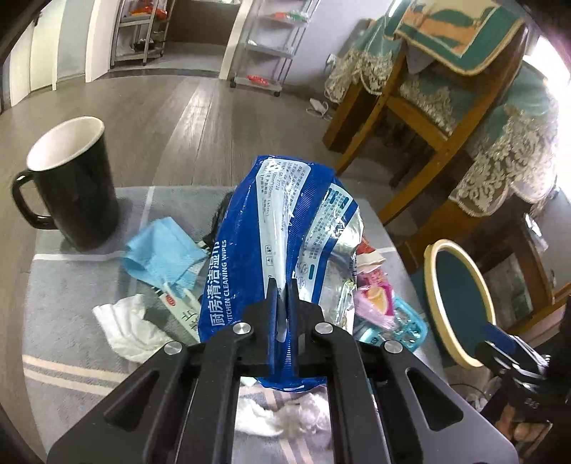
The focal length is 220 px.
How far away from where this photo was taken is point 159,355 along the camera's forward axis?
0.186 feet

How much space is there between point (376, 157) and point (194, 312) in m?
1.28

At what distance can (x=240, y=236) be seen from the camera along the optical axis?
12.5 cm

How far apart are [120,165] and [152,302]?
1.980ft

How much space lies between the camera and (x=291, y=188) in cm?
13.5

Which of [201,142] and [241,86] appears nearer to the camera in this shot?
[201,142]

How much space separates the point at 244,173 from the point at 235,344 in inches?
25.86

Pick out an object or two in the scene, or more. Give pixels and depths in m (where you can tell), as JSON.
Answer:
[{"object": "blue face mask", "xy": [161, 257], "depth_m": 0.165}, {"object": "grey cloth-covered table", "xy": [64, 321]}, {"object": "black mug", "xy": [68, 186]}]

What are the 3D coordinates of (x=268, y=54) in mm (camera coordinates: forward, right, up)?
(1114, -101, 1206)

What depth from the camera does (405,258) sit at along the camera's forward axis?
0.57 m

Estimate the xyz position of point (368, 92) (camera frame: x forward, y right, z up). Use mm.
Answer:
(721, 353, 585)

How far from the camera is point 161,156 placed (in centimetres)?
60.4

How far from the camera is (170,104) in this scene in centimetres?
82.3

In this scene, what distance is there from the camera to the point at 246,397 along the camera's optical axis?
14.7 cm

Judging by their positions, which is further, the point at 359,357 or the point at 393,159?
the point at 393,159

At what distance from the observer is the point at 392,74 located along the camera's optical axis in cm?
52.6

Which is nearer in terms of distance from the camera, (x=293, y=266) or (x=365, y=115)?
(x=293, y=266)
